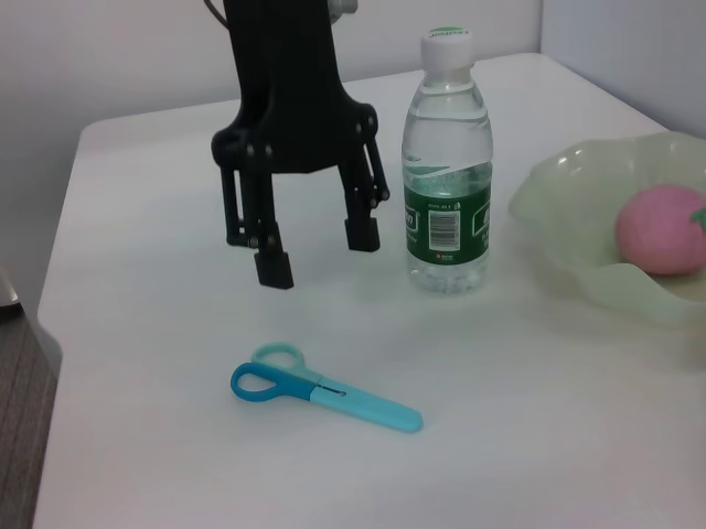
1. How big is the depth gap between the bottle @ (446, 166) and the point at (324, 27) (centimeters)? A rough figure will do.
approx. 9cm
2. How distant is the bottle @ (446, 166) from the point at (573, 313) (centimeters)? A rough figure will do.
approx. 13cm
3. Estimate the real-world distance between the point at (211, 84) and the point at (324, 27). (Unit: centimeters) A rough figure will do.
approx. 56cm
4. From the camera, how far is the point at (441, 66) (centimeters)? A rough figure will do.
approx. 40cm
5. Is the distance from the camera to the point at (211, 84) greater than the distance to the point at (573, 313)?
yes
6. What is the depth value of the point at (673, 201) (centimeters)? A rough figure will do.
approx. 45cm
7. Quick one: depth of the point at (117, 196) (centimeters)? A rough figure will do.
approx. 65cm
